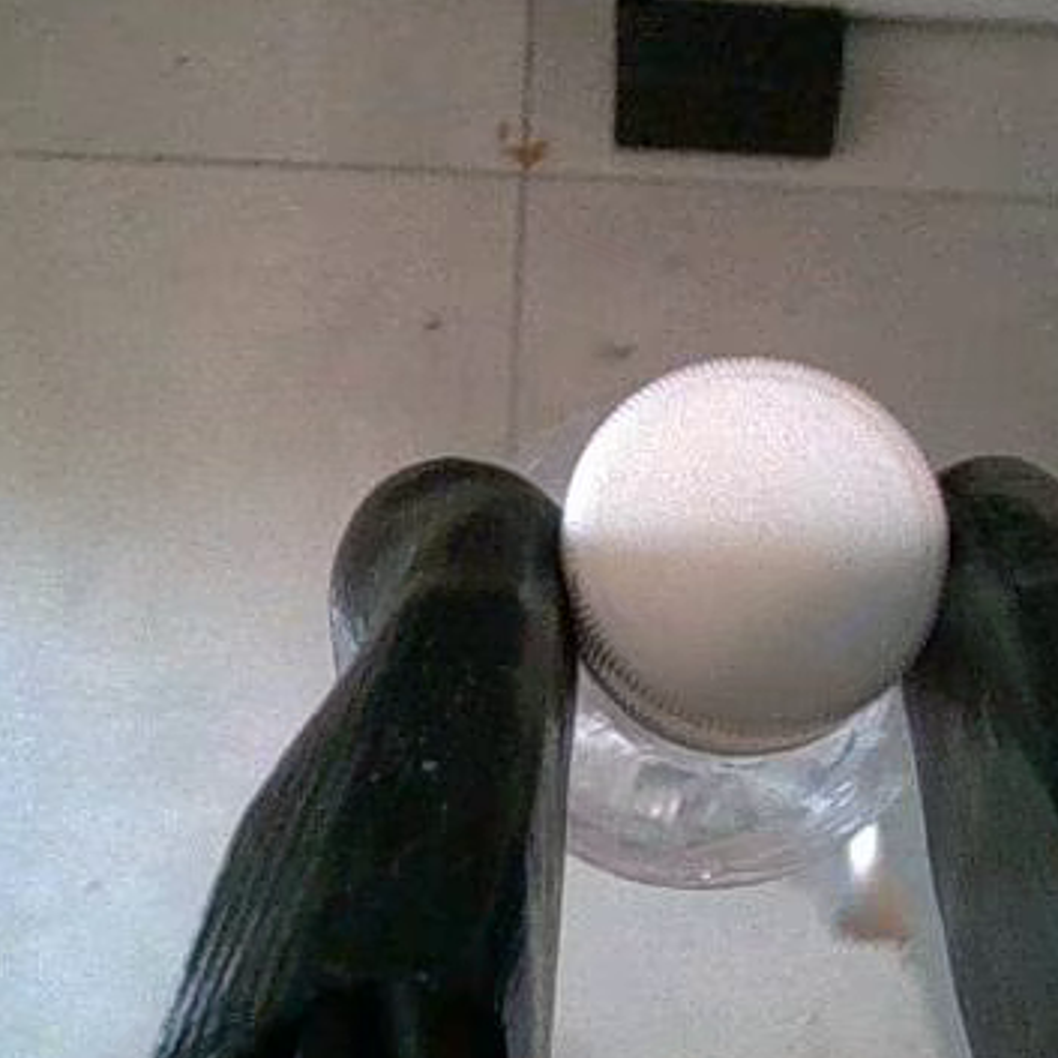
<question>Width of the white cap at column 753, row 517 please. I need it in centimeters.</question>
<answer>2.8 centimetres</answer>
